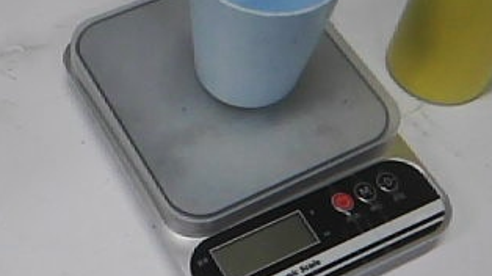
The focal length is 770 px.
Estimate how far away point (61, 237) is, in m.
0.41
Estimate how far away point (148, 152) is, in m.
0.40
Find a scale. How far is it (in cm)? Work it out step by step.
Position in the image: (292, 199)
Edge pixels: (144, 197), (369, 72)
Apparent span = sqrt((369 - 144)^2 + (197 - 72)^2) = 257 px
Actual span ≈ 14.6 cm
Depth = focal length * actual span / apparent span = 770 * 14.6 / 257 = 43.7 cm
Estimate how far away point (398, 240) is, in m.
0.40
